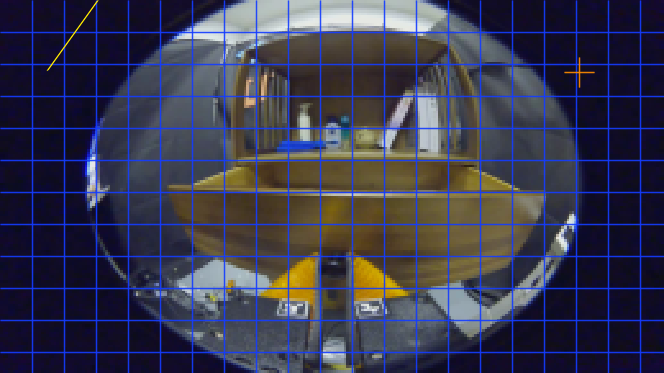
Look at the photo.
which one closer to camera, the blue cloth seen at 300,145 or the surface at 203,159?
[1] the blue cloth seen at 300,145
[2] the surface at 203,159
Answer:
[1] the blue cloth seen at 300,145
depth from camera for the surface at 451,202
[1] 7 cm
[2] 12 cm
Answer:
[2] 12 cm
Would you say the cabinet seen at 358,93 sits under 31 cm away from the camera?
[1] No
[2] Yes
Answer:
[1] No
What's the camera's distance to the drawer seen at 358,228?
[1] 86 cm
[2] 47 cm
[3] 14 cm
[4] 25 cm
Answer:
[3] 14 cm
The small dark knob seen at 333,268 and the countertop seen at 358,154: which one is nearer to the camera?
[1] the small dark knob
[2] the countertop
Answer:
[1] the small dark knob
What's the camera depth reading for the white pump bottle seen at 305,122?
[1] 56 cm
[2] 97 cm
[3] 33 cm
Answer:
[1] 56 cm
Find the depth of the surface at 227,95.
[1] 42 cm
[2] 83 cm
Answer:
[2] 83 cm
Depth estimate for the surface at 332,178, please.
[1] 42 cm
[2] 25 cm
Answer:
[1] 42 cm
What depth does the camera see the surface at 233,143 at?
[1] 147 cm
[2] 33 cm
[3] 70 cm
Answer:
[2] 33 cm
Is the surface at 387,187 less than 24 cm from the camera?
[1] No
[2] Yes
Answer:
[1] No
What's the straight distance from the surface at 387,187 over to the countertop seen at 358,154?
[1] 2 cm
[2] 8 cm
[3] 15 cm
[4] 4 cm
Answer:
[3] 15 cm
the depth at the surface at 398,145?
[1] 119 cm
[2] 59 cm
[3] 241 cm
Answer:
[2] 59 cm
